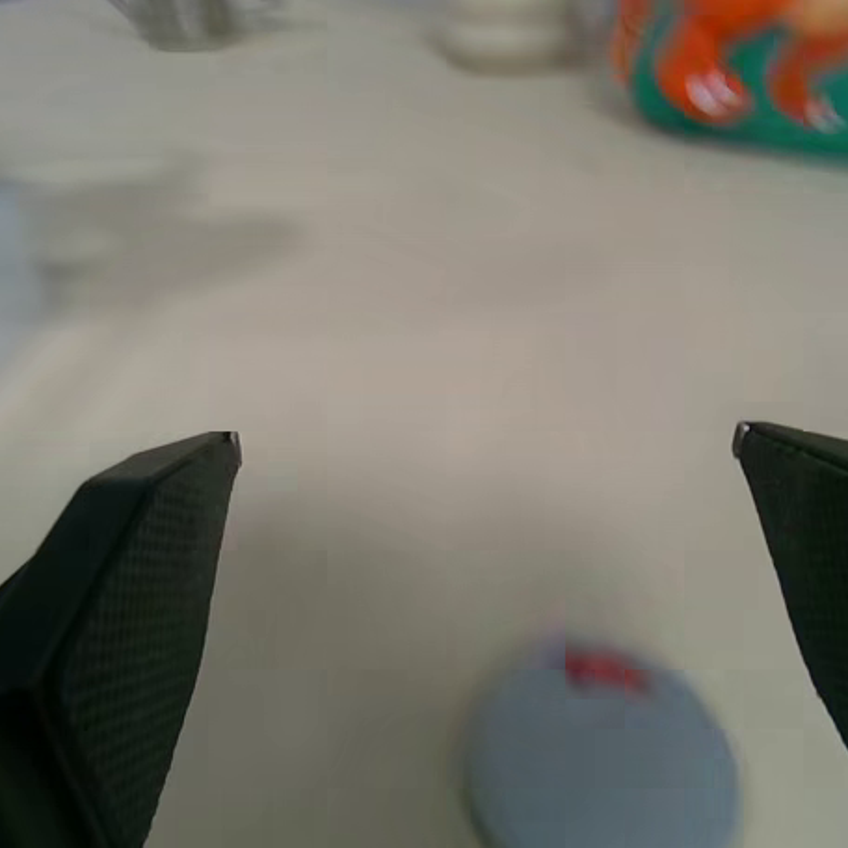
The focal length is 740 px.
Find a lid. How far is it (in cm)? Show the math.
Location: (605, 770)
Edge pixels: (460, 741), (728, 741)
Apparent size = 728 - 460 = 268 px
Real size ≈ 5.1 cm
Distance from the camera = focal length · real size / apparent size = 740 · 5.1 / 268 = 14.1 cm
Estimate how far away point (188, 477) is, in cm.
8.4
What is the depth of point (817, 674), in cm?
8.3
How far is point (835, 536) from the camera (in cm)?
8.0
